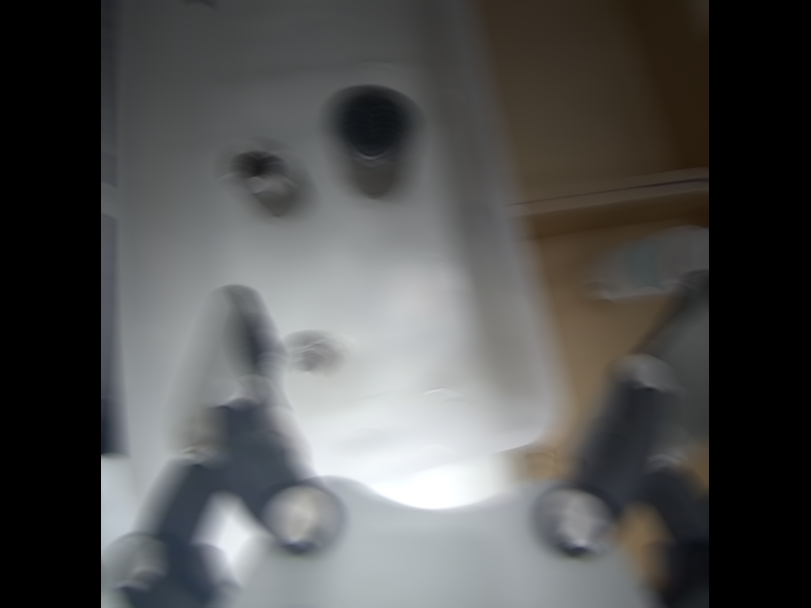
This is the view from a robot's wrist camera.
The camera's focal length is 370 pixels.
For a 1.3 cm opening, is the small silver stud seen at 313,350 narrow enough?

Nope

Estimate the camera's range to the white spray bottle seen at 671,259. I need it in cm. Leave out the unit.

20.8

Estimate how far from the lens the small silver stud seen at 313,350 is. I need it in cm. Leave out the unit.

21.7

